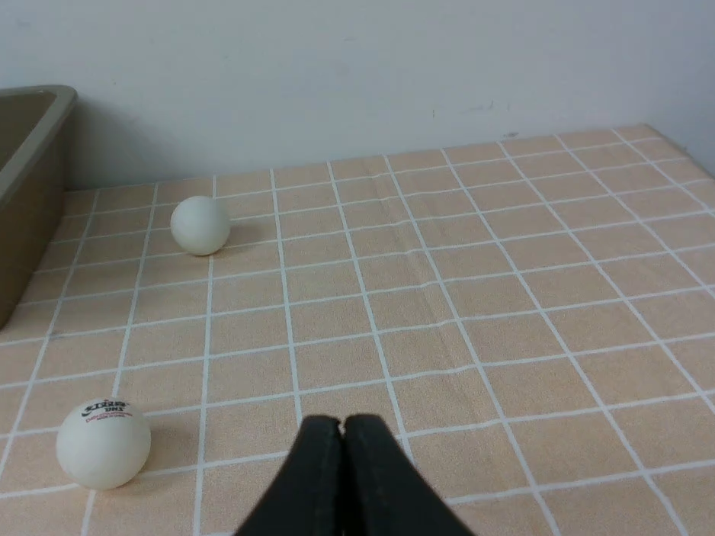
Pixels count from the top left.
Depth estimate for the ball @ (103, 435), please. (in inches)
11.5 in

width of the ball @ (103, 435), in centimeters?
3.9 cm

